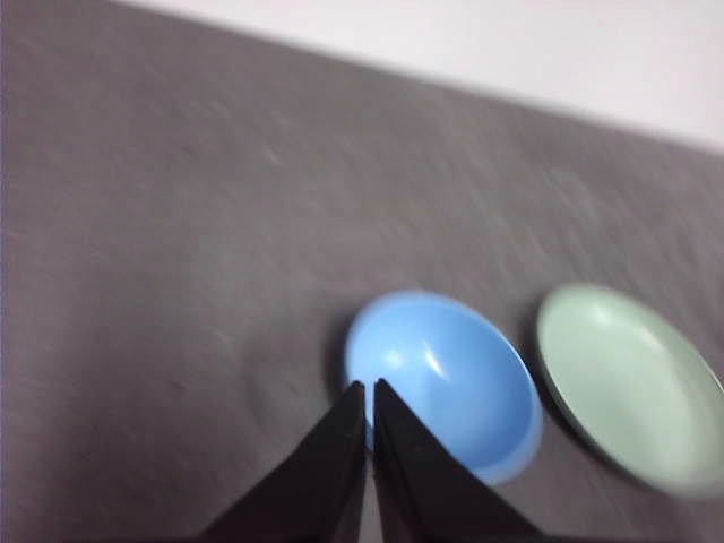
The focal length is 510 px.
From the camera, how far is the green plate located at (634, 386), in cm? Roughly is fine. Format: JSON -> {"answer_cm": 47}
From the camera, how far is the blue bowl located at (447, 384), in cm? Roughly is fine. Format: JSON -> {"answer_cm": 39}
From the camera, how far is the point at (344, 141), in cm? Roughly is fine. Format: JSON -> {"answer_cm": 57}
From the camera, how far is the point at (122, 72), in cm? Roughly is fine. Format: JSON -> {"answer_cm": 51}
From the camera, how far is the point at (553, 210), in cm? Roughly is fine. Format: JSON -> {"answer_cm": 63}
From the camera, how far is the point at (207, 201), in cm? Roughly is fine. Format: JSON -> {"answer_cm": 44}
